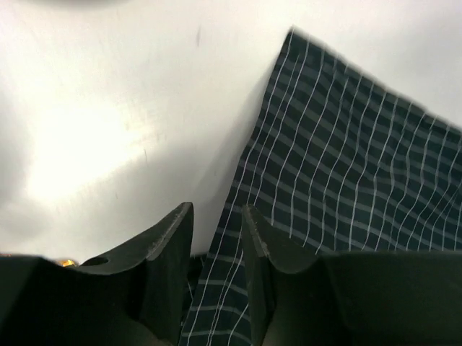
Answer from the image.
### Whether the dark green checked cloth at (347, 166) is to the gripper's right.
yes

### Given the gripper's current pointing direction, how far ahead of the fingertips is the dark green checked cloth at (347, 166)? Give it in centimeters.
9.5 cm

